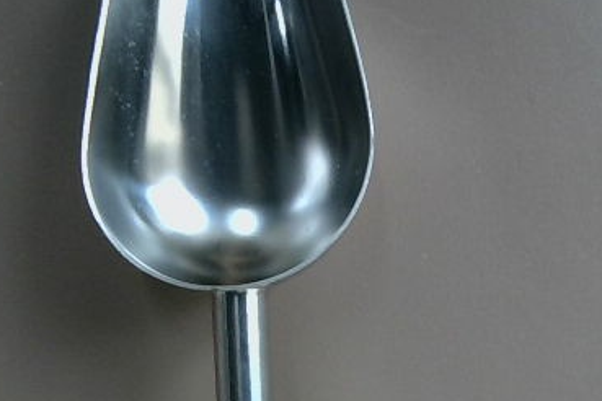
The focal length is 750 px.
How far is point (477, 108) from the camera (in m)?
0.278
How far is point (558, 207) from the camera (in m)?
0.280
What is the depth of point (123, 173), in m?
0.255
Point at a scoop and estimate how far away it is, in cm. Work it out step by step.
Position in the image: (229, 134)
Edge pixels: (94, 214), (334, 241)
Size in the image = sqrt((334 - 94)^2 + (241 - 214)^2) = 242 px
Real size: about 7.8 cm
Depth = focal length * real size / size in the image = 750 * 7.8 / 242 = 24.2 cm
